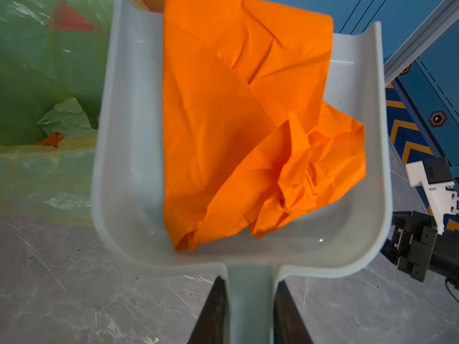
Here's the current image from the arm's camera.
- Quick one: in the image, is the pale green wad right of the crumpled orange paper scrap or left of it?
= left
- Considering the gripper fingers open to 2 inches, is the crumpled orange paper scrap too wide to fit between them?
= Yes.
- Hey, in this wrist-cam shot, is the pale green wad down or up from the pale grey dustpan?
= up
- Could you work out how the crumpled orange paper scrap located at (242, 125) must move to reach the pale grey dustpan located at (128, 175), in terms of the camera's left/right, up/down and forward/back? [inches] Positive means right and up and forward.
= -2.1, -0.8, 0.2
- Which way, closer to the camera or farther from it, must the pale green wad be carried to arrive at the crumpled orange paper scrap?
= closer
